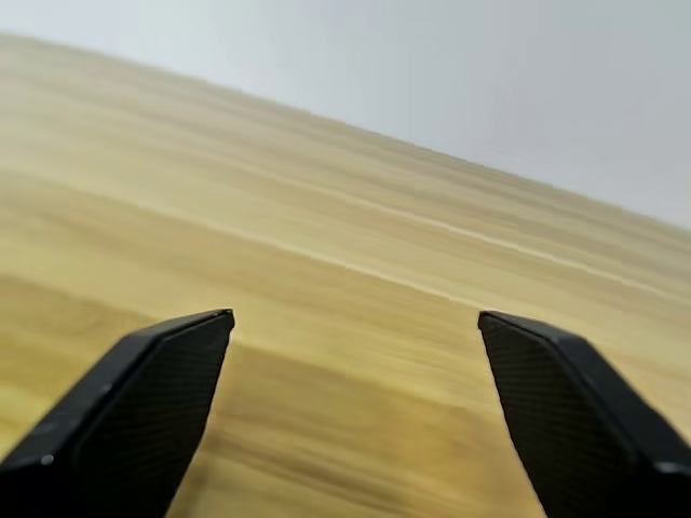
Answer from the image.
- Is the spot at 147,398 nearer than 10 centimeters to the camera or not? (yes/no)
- Yes.
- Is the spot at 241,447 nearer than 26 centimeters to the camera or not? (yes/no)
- Yes.
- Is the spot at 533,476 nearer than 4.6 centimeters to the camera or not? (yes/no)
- No.
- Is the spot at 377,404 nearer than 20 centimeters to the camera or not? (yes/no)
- Yes.
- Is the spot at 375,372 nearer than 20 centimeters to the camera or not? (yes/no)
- Yes.
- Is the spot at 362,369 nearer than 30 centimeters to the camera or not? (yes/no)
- Yes.
